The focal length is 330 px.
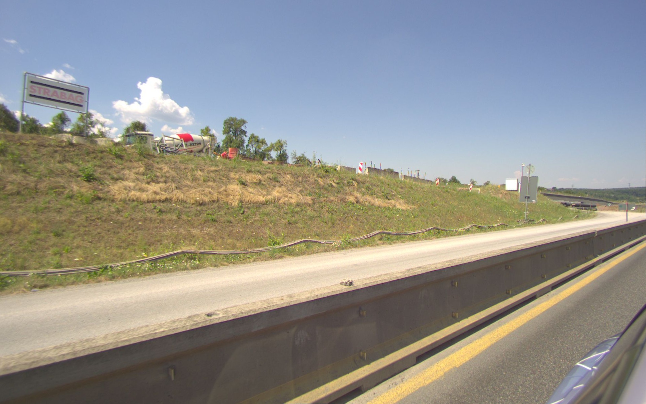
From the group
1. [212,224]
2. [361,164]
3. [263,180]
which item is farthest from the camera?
[361,164]

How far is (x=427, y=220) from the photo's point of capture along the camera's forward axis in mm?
20269

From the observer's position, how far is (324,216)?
15.9 meters

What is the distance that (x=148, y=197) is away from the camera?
12265 mm

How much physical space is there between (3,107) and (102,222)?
7514cm

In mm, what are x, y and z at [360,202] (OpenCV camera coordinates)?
(2440, 265, 19319)

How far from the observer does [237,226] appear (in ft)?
41.4

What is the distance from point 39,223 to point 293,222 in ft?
27.6

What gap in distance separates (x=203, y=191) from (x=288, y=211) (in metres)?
3.75

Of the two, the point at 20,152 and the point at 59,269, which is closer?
the point at 59,269

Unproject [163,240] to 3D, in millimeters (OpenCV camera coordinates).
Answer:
(-4805, 1245, 10324)

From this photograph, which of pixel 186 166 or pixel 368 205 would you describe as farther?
pixel 368 205

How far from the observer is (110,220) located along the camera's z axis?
10494 millimetres

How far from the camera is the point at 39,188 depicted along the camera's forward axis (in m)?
10.5

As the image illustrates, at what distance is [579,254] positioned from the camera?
23.1 ft

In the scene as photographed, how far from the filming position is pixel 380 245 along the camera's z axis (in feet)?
37.8

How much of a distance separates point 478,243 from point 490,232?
16.3 ft

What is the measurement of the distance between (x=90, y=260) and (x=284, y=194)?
9233mm

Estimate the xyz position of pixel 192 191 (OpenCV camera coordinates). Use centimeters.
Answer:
(-511, -26, 1356)

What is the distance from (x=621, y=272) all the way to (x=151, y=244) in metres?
11.7

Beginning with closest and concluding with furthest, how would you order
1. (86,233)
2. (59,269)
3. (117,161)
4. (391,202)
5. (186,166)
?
1. (59,269)
2. (86,233)
3. (117,161)
4. (186,166)
5. (391,202)

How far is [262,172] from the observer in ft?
59.8

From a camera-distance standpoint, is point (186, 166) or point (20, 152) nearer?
point (20, 152)
